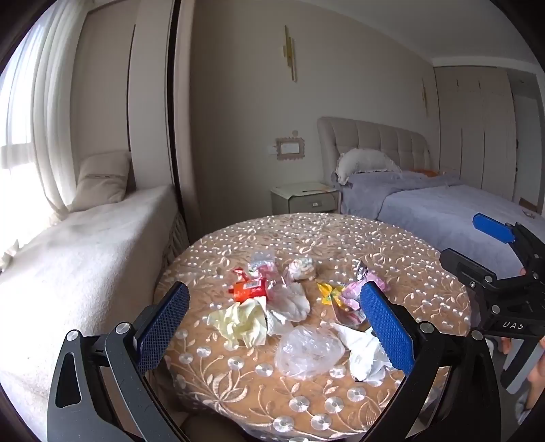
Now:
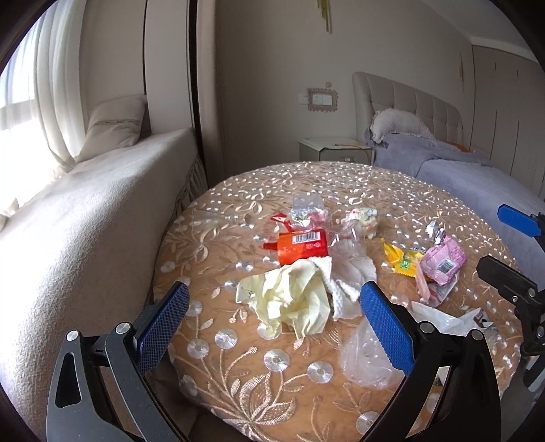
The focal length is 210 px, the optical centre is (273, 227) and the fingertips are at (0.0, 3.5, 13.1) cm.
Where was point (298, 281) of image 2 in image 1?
[244, 312]
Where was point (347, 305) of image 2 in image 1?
[278, 326]
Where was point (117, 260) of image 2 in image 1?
[129, 302]
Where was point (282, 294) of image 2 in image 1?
[235, 320]
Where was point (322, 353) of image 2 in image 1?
[266, 358]
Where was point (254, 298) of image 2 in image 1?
[217, 322]
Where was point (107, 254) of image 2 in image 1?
[123, 298]
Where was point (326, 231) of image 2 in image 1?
[267, 279]
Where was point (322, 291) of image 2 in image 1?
[261, 318]
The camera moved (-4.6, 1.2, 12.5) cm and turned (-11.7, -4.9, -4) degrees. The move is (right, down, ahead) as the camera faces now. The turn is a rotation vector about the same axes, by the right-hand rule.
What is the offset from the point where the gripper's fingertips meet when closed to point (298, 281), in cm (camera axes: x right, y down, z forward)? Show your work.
In image 1: (244, 312)
Lens distortion: too large to triangulate
Depth ~ 18.4 cm
Right of the camera ~ 2.2 cm
Down from the camera ~ 4.9 cm
From the fingertips = (right, down, depth) - fingertips = (2.2, 4.9, 18.4) - (0.0, 3.5, 13.1) = (2.2, 1.4, 5.3) cm
If I closed now, would that point be between the fingertips? no
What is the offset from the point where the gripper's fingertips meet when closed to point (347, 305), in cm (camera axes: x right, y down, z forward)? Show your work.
In image 1: (278, 326)
Lens distortion: too large to triangulate
Depth ~ 18.2 cm
Right of the camera ~ 7.1 cm
Down from the camera ~ 7.4 cm
From the fingertips = (right, down, depth) - fingertips = (7.1, 7.4, 18.2) - (0.0, 3.5, 13.1) = (7.1, 3.9, 5.1) cm
If I closed now, would that point be between the fingertips? no
